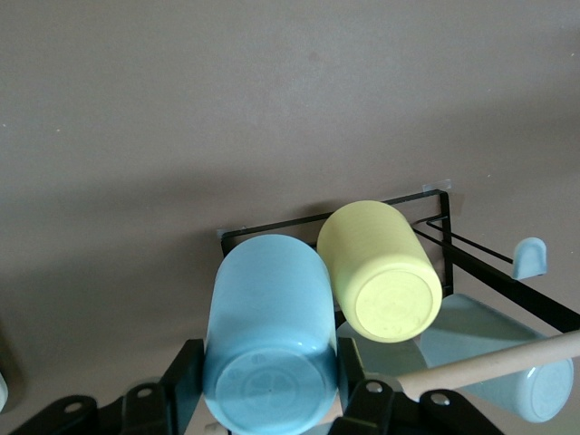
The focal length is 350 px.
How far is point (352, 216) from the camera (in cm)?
24.3
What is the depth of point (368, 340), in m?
0.258
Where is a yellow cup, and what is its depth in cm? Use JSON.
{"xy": [382, 273], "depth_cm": 19.4}
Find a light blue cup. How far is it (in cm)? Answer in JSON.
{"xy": [270, 340], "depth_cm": 13.7}
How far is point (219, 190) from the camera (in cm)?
32.9
